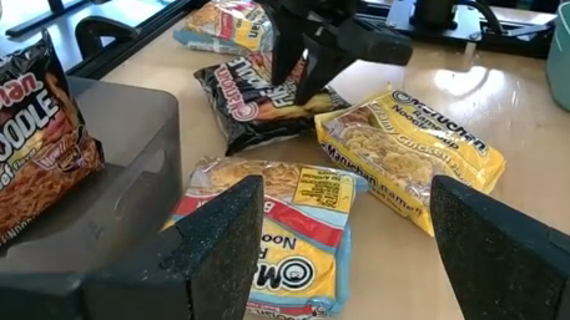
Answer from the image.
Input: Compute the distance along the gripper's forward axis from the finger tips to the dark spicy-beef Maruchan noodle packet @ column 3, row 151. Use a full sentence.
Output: For the fingertips to be even with the dark spicy-beef Maruchan noodle packet @ column 3, row 151, the arm must advance 13.4cm.
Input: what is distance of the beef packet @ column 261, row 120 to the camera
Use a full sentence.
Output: The beef packet @ column 261, row 120 sits 36.6cm from the camera.
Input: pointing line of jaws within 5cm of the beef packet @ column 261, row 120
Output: Nope
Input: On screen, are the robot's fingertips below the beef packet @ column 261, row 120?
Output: Yep.
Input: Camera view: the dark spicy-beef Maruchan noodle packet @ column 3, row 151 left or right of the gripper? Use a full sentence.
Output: The dark spicy-beef Maruchan noodle packet @ column 3, row 151 lies to the gripper's left.
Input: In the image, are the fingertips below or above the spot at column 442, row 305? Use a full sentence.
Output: In the image, the fingertips are above the spot at column 442, row 305.
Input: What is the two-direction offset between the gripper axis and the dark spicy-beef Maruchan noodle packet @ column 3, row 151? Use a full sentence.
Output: The sideways and vertical offset from the gripper's axis to the dark spicy-beef Maruchan noodle packet @ column 3, row 151 is 20.4cm to the left and 5.0cm down.
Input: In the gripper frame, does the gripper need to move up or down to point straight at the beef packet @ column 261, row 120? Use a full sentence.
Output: In the end effector's frame, pointing straight at the beef packet @ column 261, row 120 requires the gripper to move down.
